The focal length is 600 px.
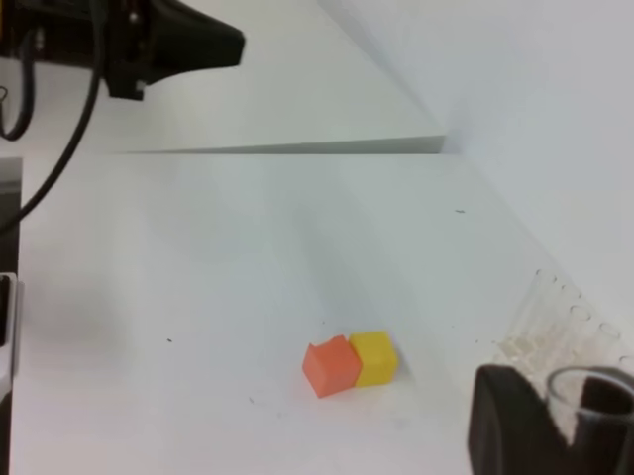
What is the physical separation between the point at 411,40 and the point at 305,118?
271 mm

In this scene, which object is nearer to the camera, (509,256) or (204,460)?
(204,460)

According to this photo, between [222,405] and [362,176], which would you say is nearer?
[222,405]

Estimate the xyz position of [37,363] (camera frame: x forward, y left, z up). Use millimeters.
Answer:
(495, 219, -88)

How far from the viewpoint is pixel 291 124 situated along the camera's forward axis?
83.4 centimetres

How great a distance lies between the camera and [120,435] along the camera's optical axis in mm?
461

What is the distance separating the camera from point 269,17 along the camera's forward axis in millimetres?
1088

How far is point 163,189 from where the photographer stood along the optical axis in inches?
26.74

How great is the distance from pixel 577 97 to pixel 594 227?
0.15 metres

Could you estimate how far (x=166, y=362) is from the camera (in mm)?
514

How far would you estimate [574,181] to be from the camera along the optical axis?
0.69m

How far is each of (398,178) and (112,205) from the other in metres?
0.35

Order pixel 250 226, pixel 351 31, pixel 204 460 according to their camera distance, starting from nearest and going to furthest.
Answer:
pixel 204 460 → pixel 250 226 → pixel 351 31

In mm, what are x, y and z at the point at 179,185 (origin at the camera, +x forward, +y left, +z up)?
(690, 145, 80)

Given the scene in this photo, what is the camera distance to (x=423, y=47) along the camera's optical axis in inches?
37.80

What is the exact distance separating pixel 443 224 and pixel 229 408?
0.36 meters

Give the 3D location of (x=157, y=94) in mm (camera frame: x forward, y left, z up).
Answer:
(829, 204, 220)

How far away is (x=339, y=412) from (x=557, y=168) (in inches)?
16.16

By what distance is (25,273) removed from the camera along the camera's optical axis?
0.56 meters

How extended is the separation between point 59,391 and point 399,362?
0.953 feet

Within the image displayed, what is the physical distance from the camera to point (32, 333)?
0.52 m

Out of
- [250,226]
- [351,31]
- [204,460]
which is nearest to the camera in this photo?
[204,460]

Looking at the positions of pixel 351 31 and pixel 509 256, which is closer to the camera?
pixel 509 256
